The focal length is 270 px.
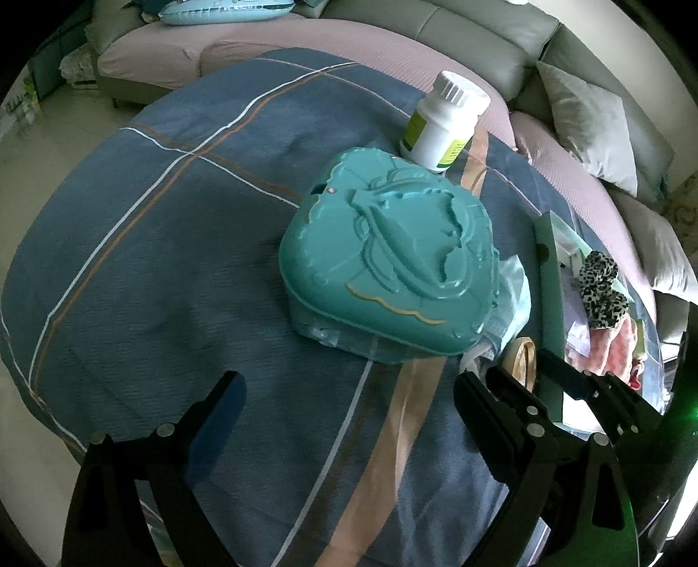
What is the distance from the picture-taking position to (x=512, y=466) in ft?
0.186

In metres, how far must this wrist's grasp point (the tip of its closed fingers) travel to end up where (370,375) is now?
0.024

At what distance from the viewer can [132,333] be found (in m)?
0.117

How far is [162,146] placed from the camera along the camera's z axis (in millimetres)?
160

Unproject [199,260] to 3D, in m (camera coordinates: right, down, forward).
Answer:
(-0.089, -0.024, 0.142)

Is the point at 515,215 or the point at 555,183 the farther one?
the point at 555,183

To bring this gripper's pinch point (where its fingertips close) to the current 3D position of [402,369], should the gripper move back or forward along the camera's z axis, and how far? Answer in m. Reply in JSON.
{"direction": "forward", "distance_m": 0.024}

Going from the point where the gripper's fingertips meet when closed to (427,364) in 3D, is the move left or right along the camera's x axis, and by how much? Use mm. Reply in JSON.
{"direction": "right", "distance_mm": 49}

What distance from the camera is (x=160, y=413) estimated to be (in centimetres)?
10.8

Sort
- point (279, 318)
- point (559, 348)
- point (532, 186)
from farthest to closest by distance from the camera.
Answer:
point (532, 186), point (559, 348), point (279, 318)

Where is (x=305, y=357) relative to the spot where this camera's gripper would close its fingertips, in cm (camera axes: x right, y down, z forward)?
(-2.3, -0.4, 1.2)

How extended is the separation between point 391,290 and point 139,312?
141 mm

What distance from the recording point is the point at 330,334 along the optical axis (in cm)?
12.1

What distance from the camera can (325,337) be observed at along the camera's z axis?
4.94 inches

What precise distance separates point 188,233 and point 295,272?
0.113 metres

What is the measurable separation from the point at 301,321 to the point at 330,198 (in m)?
0.058

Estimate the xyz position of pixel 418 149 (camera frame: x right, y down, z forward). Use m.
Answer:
(0.065, -0.140, 0.215)

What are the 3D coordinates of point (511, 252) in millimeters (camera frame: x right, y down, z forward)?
(157, -46, 219)

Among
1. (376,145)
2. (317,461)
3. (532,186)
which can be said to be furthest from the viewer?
(532,186)

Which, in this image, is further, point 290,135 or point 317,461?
point 290,135

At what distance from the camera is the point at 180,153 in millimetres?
162

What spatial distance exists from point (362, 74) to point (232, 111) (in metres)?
0.215

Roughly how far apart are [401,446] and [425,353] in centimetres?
7.5

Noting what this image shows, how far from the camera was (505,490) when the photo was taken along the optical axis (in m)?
0.135

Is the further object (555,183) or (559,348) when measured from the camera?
(555,183)

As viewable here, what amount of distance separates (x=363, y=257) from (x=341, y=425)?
0.096 m

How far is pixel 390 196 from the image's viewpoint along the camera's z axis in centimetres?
9.2
